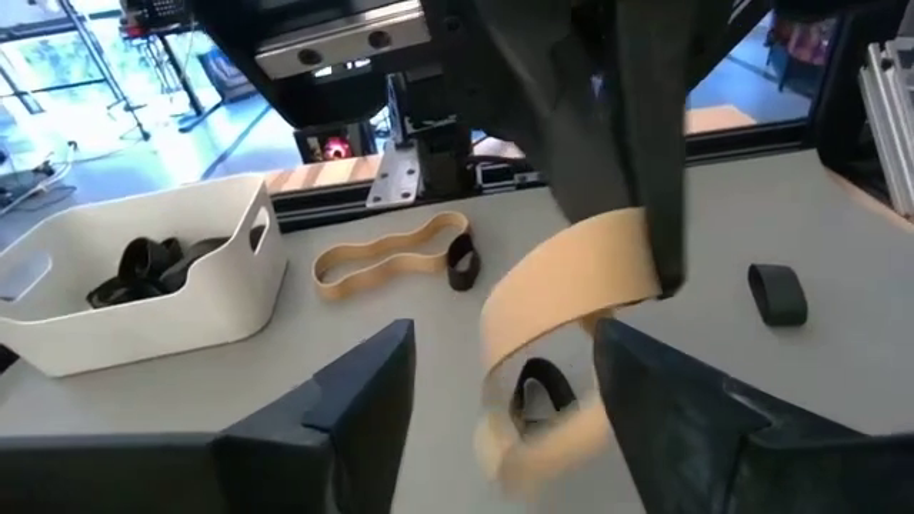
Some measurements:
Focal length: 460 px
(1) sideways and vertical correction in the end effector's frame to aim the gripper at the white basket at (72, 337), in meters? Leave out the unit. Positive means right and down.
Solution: [-0.286, 0.106]
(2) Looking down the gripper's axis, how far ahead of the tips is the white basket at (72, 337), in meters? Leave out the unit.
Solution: 0.188
